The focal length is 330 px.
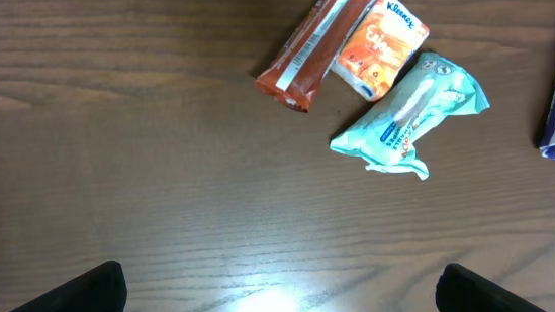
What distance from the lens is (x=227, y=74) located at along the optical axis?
0.286m

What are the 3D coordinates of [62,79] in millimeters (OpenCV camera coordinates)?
(-177, -63, 270)

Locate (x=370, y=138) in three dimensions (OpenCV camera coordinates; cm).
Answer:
(7.5, -1.4, 26.4)

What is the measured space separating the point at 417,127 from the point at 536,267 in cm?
20.4

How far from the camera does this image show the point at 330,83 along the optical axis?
0.297 m

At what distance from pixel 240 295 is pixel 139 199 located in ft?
0.394

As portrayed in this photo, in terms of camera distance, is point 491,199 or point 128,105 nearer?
point 128,105

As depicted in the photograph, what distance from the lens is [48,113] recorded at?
0.879 feet

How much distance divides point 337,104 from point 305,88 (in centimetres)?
4.5

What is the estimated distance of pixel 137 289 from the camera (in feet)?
0.896

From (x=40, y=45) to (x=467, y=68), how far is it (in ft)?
1.237

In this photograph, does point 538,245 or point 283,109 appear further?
point 538,245

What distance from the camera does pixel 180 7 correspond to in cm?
28.2

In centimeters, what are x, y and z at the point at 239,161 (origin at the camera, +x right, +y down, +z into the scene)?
(-3.3, 0.4, 28.6)

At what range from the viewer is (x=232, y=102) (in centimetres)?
28.6

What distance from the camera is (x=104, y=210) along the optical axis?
0.271 meters

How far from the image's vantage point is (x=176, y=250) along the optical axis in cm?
27.8

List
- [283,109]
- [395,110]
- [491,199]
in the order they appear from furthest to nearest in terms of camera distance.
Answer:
[491,199] → [283,109] → [395,110]

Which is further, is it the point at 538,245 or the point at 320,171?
the point at 538,245

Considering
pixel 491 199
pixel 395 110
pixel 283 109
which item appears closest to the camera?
pixel 395 110

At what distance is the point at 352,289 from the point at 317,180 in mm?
106

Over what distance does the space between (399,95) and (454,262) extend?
17.2 cm

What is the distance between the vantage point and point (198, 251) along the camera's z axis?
280mm
